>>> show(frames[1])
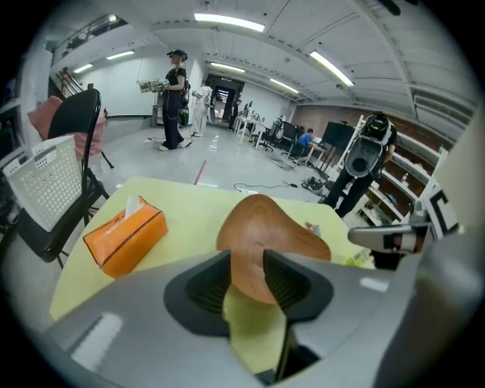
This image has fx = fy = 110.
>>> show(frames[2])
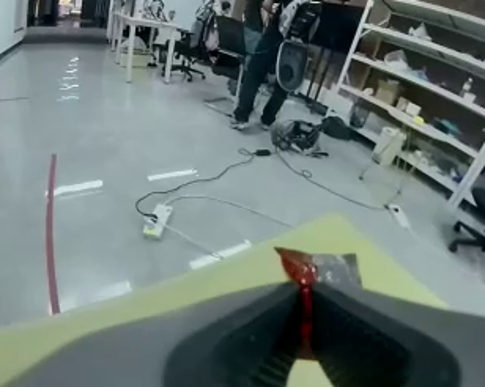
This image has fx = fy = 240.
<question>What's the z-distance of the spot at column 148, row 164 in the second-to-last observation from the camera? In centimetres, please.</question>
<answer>115.2 cm from the camera.</answer>
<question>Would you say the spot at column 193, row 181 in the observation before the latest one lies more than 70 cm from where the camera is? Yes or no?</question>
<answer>Yes</answer>
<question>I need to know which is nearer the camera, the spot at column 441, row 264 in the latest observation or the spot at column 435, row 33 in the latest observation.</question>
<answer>The spot at column 441, row 264 in the latest observation.</answer>
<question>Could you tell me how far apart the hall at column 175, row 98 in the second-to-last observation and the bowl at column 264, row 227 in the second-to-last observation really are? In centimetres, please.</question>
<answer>Approximately 203.3 cm.</answer>
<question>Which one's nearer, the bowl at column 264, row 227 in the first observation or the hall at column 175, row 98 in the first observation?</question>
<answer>Looks like the bowl.</answer>
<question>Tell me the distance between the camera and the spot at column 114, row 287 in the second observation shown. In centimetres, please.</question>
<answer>It's roughly 84.5 cm from the lens.</answer>
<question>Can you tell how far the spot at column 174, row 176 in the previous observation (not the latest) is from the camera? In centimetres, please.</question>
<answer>Estimated at 110.8 cm.</answer>
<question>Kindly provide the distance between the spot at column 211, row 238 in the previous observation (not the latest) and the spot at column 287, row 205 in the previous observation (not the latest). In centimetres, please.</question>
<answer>Around 34.4 cm, point to point.</answer>
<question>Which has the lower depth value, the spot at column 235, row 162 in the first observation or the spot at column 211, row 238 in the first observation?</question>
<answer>Looks like the spot at column 211, row 238 in the first observation.</answer>
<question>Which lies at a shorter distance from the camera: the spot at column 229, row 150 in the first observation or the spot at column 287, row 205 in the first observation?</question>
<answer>I'd say the spot at column 287, row 205 in the first observation.</answer>
